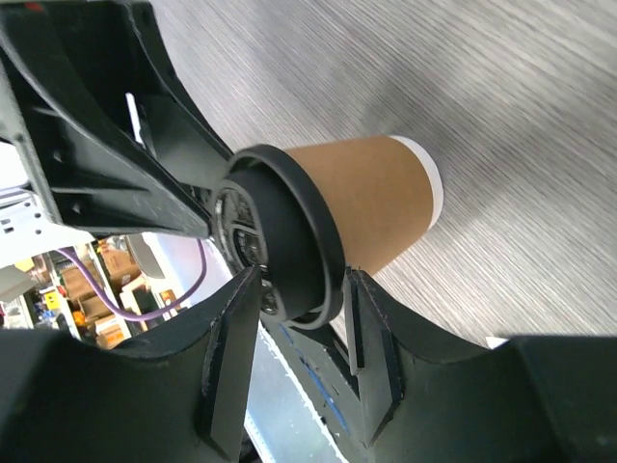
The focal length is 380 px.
The camera depth at the lid at (289, 241) is 14.4 centimetres.
Taking depth into account, the lid at (289, 241) and the surface at (226, 223) are 4.4 centimetres apart.
From where the picture was taken, the surface at (107, 229) is about 20.0 centimetres away.
Between the surface at (228, 316) and the surface at (226, 223), the nearer to the camera turns out to be the surface at (228, 316).
